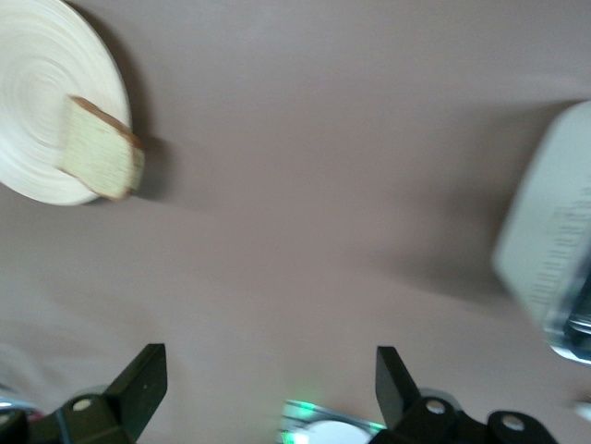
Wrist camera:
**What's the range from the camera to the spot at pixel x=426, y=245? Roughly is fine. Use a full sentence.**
The z-distance from the camera to the spot at pixel x=426, y=245 is 52 cm.

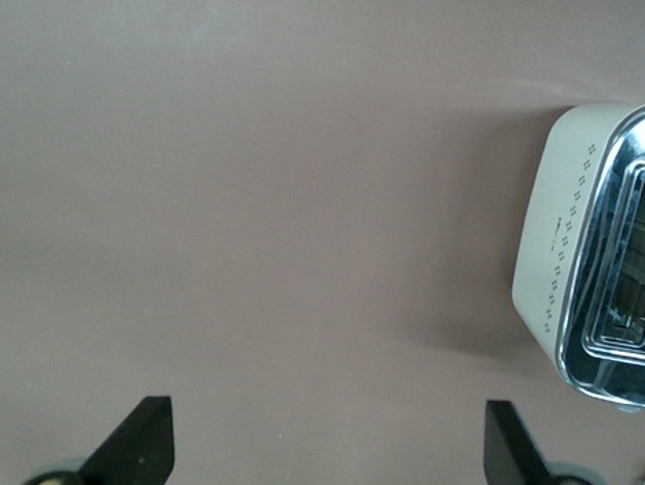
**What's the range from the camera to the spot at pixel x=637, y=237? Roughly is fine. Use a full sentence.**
The z-distance from the camera to the spot at pixel x=637, y=237 is 43 cm.

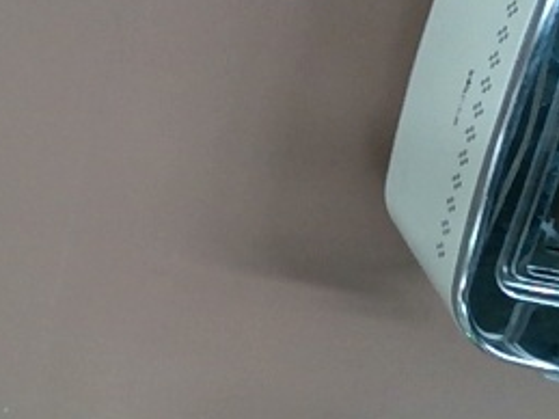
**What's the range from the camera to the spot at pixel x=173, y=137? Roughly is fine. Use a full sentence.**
The z-distance from the camera to the spot at pixel x=173, y=137 is 57 cm.

